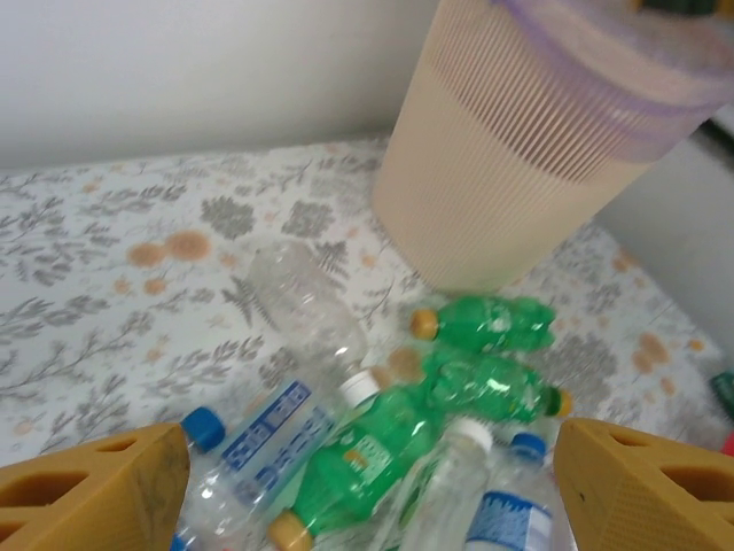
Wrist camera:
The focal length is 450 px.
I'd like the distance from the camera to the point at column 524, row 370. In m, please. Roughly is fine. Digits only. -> 0.42
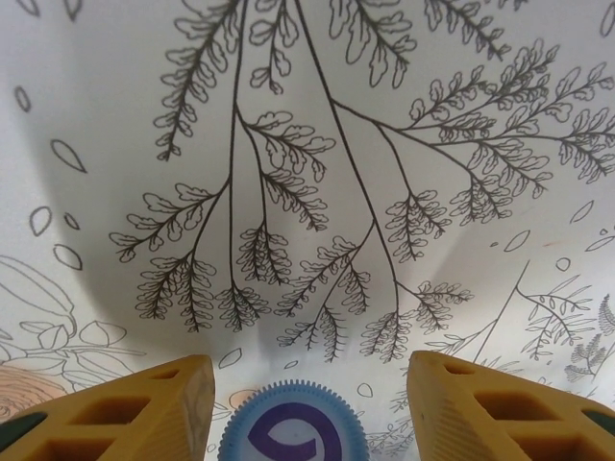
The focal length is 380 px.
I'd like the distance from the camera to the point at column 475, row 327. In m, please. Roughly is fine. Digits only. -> 0.11
